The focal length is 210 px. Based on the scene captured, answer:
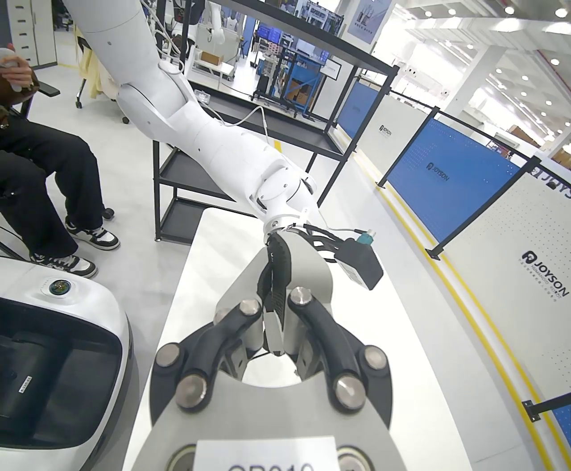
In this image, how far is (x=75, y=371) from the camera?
0.431 metres

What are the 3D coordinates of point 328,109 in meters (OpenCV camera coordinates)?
(0.462, -1.279, 2.478)

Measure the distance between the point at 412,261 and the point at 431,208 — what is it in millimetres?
484

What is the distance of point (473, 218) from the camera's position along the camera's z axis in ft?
4.560

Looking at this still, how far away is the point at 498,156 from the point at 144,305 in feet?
6.713

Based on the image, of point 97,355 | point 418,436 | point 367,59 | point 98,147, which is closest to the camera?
point 418,436

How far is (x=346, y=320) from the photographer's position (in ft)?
1.599

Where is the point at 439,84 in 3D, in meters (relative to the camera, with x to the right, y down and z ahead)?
(2.488, -2.275, 3.483)

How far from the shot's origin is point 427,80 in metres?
3.464

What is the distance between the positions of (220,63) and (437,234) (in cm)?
210.7

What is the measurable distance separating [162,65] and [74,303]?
0.518 m

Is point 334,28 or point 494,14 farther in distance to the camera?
point 494,14

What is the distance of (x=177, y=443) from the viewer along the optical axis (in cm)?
4.3

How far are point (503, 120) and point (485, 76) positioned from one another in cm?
84.0

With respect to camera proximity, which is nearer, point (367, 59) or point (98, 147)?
point (367, 59)

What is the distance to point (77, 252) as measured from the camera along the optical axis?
0.725 m

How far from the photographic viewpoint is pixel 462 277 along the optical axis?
1.395 m

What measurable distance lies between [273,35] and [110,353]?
2856 millimetres

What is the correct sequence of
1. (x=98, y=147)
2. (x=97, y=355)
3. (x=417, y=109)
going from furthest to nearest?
(x=417, y=109) > (x=98, y=147) > (x=97, y=355)

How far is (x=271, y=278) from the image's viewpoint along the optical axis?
115 mm

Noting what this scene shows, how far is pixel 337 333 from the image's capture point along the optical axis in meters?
0.070

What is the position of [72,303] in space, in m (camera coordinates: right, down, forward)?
(-0.473, 0.179, 0.443)

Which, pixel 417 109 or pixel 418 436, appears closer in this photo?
pixel 418 436
